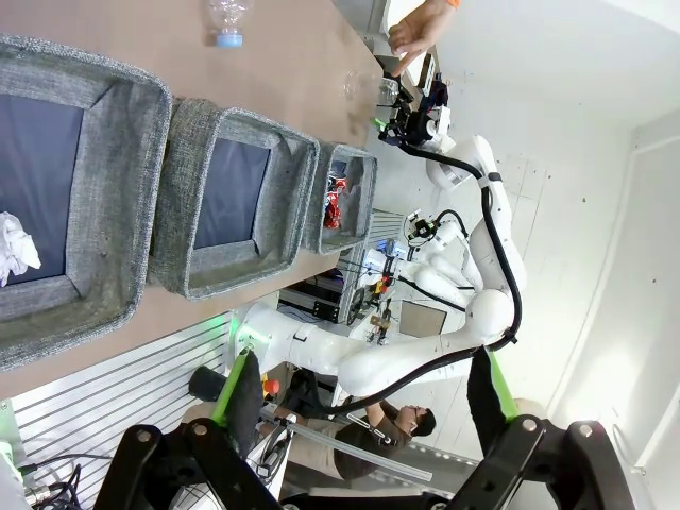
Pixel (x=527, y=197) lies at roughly 3.644 meters from the camera.
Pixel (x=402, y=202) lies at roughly 4.073 meters from the camera.
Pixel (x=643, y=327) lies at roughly 2.386 meters from the camera.
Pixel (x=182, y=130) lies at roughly 0.368 meters from the camera.
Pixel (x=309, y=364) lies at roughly 0.934 meters from the camera.
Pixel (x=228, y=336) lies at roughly 0.950 meters from the camera.
